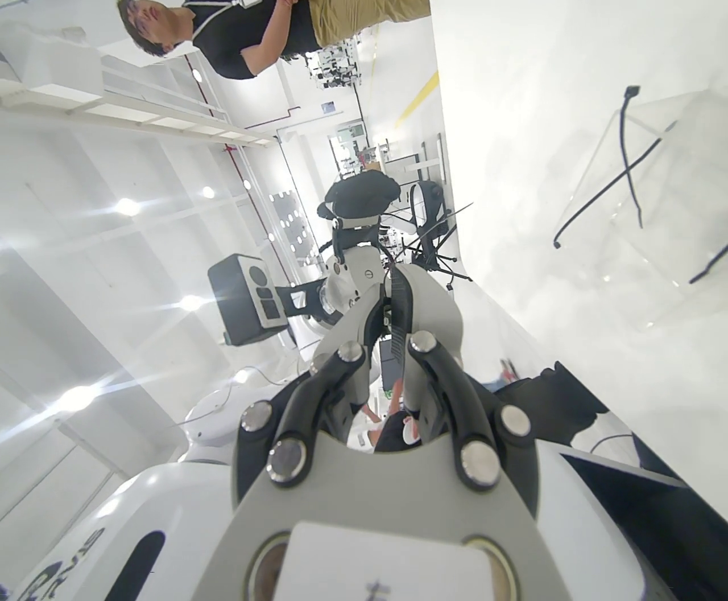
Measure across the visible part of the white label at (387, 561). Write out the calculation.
Physical span: about 3.7 cm
Endpoints: (284, 561), (488, 561)
Apparent span = 488 - 284 = 204 px
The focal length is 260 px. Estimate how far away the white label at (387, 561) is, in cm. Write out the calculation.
Depth = focal length * physical span / apparent span = 260 * 3.7 / 204 = 4.7 cm
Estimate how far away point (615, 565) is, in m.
0.228
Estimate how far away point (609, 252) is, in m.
0.201
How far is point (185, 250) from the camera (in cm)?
430.1
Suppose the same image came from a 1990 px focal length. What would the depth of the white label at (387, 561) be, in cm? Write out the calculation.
Depth = focal length * physical span / apparent span = 1990 * 3.7 / 204 = 36.1 cm
